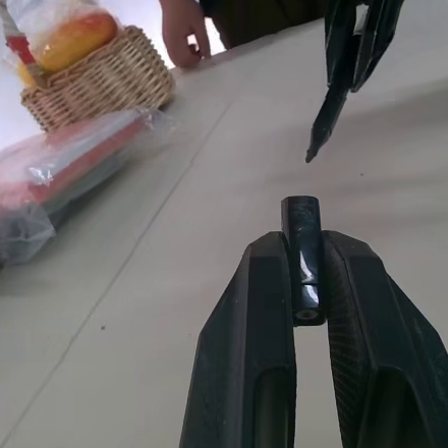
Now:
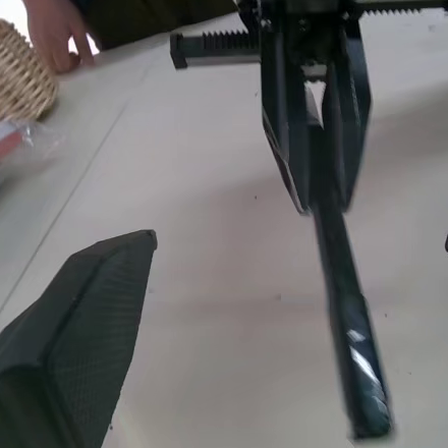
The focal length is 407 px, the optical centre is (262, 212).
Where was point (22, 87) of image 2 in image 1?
[146, 82]
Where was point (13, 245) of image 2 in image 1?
[134, 214]
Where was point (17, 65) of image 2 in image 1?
[143, 63]
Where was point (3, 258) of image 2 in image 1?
[126, 224]
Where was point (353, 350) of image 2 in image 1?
moved
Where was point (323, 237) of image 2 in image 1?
moved
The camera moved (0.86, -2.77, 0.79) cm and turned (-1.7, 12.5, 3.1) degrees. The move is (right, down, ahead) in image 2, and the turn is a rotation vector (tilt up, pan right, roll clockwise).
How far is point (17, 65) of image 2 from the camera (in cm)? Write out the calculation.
Same point in image 1: (143, 63)
Lens distortion: small
Without the rotation = (143, 63) rotated by (1.7, -12.5, -3.1) degrees = (27, 44)
Shift in y = 44 - 65 = -21 px
Pixels from centre = 44 - 212 = -168 px
Depth = (focal length * move down - pixels from centre * move ahead) / shift = (407 * (-2.77) - (-168) * 0.79) / (-21) = (-1127.39 - (-132.72)) / (-21) = -994.67 / (-21) = 47.4 cm
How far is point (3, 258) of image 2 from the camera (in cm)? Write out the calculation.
Same point in image 1: (126, 224)
Lens distortion: small
Without the rotation = (126, 224) rotated by (1.7, -12.5, -3.1) degrees = (19, 223)
Shift in y = 223 - 258 = -35 px
Pixels from centre = 223 - 212 = 11 px
Depth = (focal length * move down - pixels from centre * move ahead) / shift = (407 * (-2.77) - 11 * 0.79) / (-35) = (-1127.39 - 8.69) / (-35) = -1136.08 / (-35) = 32.5 cm
